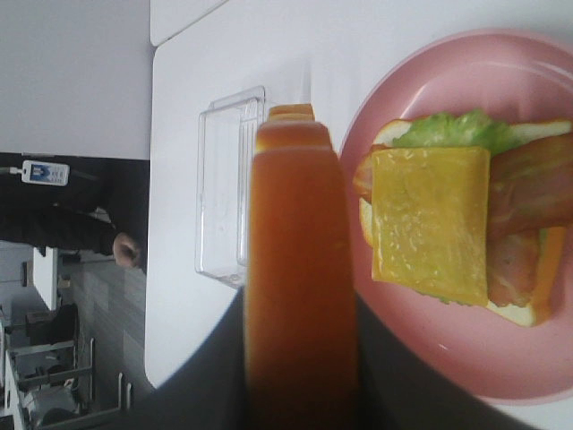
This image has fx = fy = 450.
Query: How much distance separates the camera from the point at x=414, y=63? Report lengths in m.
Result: 0.29 m.
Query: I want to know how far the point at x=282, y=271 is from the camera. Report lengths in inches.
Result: 3 in.
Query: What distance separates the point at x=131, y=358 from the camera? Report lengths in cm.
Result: 310 cm.
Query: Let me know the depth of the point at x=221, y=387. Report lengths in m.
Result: 0.07 m.
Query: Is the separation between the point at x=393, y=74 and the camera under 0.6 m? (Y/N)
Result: Y.
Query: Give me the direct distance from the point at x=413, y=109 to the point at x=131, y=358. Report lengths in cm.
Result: 323 cm.
